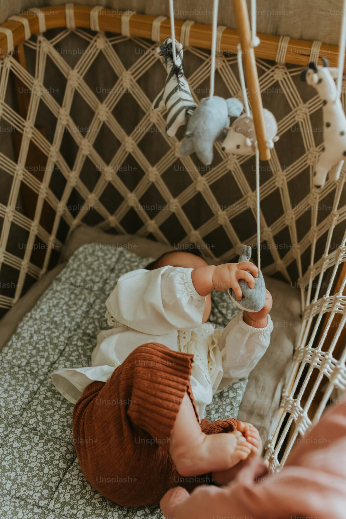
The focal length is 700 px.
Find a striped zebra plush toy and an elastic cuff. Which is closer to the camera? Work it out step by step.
Striped zebra plush toy: at (174, 89), depth ≈ 77.8 cm
Elastic cuff: at (252, 328), depth ≈ 94.2 cm
Depths: 77.8 < 94.2
Closer: striped zebra plush toy
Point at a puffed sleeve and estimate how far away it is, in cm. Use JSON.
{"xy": [156, 300], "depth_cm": 92.2}
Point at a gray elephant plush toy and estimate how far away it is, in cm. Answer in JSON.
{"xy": [208, 126], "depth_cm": 70.8}
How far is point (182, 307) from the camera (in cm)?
90.8
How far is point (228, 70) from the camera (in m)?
1.056
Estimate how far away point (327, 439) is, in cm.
63.1
